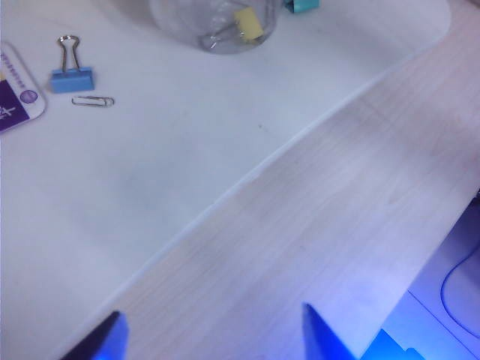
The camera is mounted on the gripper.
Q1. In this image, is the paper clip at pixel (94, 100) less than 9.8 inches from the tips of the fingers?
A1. Yes

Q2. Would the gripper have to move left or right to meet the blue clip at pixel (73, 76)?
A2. left

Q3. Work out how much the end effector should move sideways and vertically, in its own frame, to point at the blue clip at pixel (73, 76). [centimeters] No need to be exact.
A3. 11 left, then 3 up

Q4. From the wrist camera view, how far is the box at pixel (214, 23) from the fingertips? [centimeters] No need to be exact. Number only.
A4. 25

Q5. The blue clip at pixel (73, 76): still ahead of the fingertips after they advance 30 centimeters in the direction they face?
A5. No

